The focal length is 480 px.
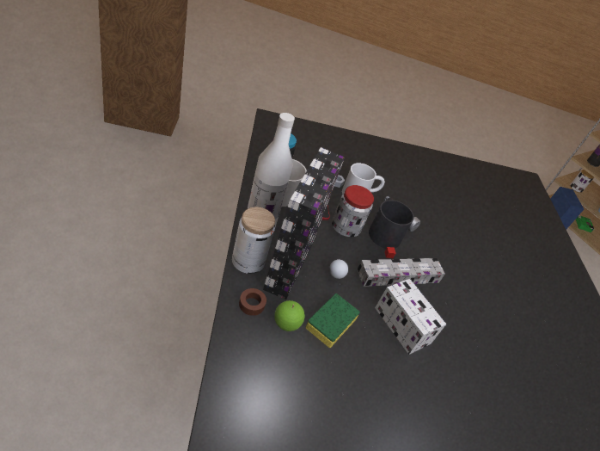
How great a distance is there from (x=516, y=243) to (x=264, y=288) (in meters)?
0.760

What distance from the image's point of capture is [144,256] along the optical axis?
1841 millimetres

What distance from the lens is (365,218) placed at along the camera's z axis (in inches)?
45.69

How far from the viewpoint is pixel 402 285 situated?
1.020m

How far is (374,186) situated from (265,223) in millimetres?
504

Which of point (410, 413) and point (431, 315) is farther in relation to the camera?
point (431, 315)

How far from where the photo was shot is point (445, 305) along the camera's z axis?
1113 mm

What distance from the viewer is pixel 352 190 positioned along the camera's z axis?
3.768 ft

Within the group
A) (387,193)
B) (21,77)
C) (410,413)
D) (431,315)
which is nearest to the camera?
(410,413)

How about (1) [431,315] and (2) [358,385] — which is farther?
(1) [431,315]

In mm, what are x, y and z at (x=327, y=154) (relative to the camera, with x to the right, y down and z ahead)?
(55, -143, 963)

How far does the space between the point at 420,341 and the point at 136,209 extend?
4.628 ft

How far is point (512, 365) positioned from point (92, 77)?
245.1 centimetres

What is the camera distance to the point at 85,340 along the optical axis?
5.126 feet

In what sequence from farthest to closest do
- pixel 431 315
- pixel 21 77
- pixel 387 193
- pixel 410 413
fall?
pixel 21 77
pixel 387 193
pixel 431 315
pixel 410 413

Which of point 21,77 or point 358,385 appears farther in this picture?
point 21,77

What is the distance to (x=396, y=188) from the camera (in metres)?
1.389

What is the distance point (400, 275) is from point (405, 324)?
0.476 ft

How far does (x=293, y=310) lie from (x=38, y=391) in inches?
37.14

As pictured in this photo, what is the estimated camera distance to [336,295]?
3.356ft

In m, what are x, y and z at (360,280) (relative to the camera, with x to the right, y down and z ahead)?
(0.140, 0.126, 1.108)

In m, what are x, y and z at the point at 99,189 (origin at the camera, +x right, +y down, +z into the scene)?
(-0.835, -0.149, 2.026)

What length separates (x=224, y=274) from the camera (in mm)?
1029
